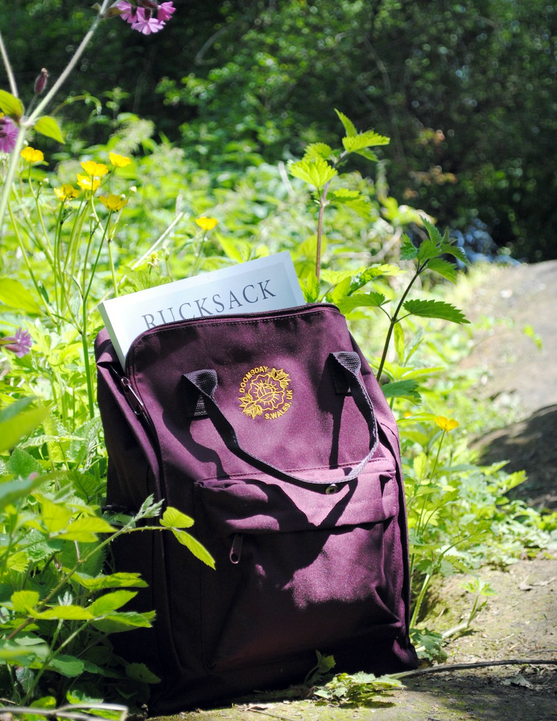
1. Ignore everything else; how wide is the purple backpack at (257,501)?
Approximately 29.9 centimeters.
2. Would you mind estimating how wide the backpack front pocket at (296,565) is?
Approximately 21.4 centimeters.
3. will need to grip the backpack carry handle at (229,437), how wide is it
Approximately 18.2 centimeters.
